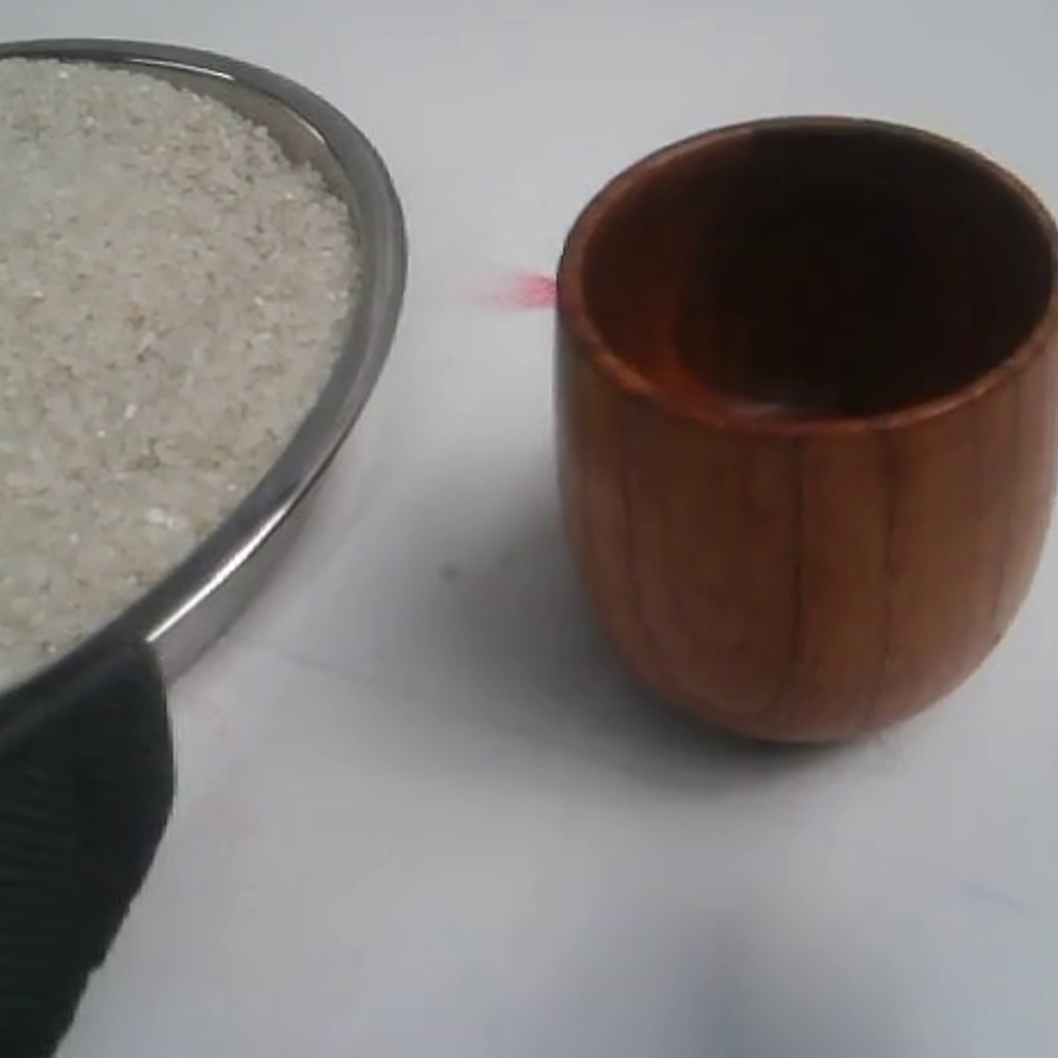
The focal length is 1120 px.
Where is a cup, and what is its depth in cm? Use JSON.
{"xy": [812, 432], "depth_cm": 12.5}
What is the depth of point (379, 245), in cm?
23.4
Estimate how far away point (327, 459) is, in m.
0.19
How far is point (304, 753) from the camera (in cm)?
19.1
